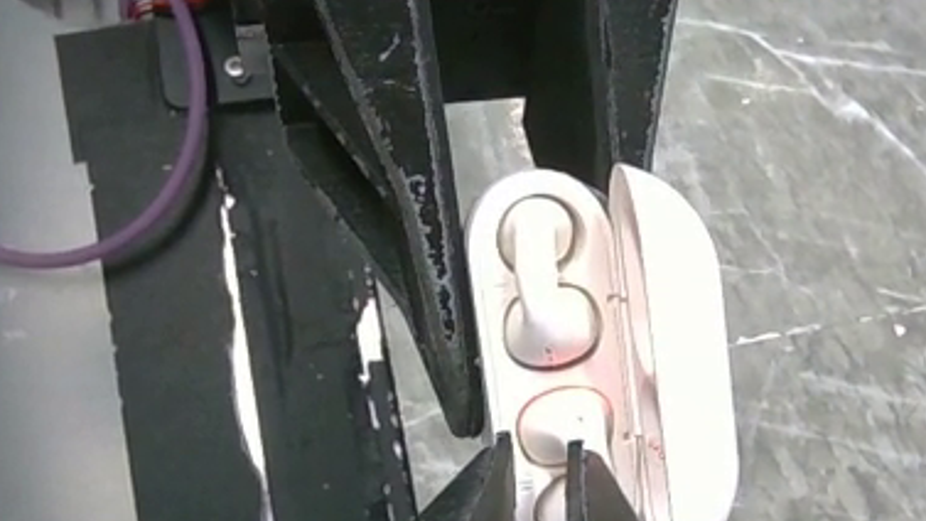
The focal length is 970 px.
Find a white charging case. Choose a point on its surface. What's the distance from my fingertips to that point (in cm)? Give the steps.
Where the fingertips would meet: at (535, 472), depth: about 14.9 cm
White charging case: at (647, 406), depth: about 14.9 cm
Forward = object depth - fingertip depth = 14.9 - 14.9 = 0.0 cm
Right of the fingertips: about 1.7 cm
Down from the fingertips: about -1.0 cm
Distance = sqrt(forward^2 + right^2 + down^2) = sqrt(0.0^2 + 1.7^2 + (-1.0)^2) = 2.0 cm
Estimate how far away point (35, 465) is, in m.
0.416
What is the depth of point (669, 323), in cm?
14.4
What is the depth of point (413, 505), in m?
0.440
